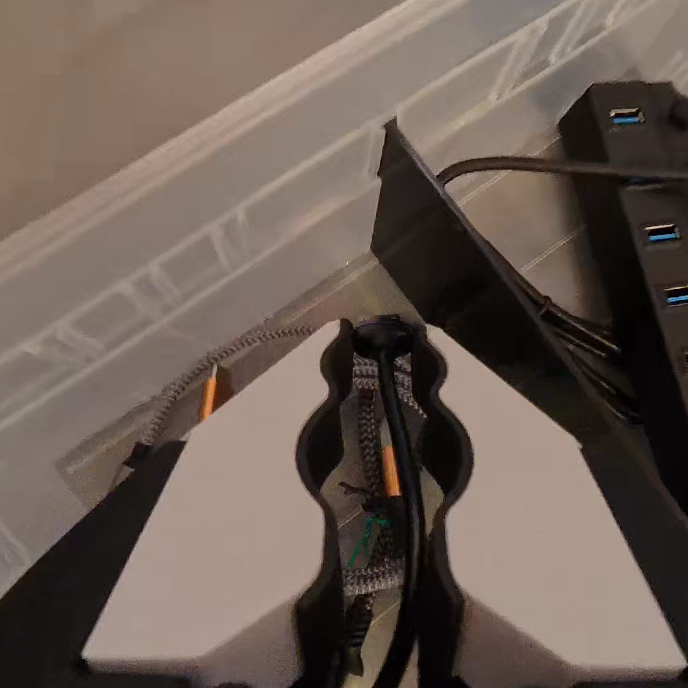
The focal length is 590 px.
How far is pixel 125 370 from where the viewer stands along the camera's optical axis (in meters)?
0.17

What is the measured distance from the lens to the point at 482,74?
0.519 feet

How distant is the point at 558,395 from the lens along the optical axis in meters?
0.15

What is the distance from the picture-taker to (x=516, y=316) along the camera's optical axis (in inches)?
5.71

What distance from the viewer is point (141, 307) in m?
0.15

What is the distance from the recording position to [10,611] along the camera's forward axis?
2.72 inches

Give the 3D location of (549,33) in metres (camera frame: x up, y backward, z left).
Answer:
(0.083, -0.163, -0.057)

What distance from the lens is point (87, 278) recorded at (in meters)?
0.12

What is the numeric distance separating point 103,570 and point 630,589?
65mm

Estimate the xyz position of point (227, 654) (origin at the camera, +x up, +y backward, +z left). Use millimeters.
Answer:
(-34, -63, 12)

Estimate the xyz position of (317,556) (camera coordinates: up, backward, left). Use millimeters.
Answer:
(-28, -74, 3)

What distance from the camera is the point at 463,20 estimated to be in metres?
0.13

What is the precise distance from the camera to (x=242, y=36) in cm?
23.4
